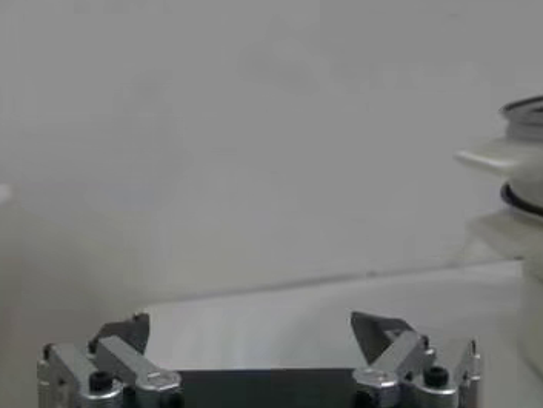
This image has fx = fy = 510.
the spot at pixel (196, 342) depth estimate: 56.7 centimeters
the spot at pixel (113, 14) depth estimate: 65.5 centimeters
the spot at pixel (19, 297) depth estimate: 73.0 centimeters
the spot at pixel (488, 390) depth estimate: 41.9 centimeters
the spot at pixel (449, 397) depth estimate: 16.0 centimeters
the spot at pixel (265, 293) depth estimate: 69.5 centimeters
